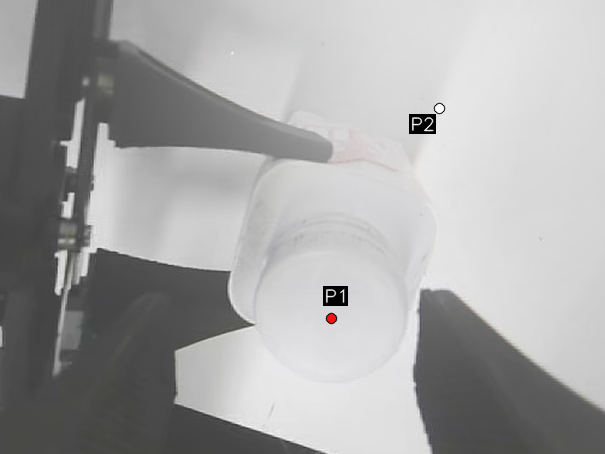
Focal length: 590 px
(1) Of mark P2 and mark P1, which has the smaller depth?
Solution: mark P1
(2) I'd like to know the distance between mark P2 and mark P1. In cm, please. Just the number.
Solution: 14.1
